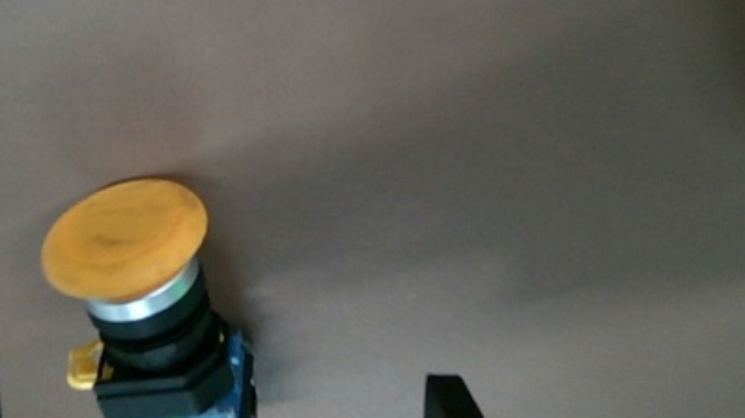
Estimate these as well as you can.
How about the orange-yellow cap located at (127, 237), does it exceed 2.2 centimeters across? yep
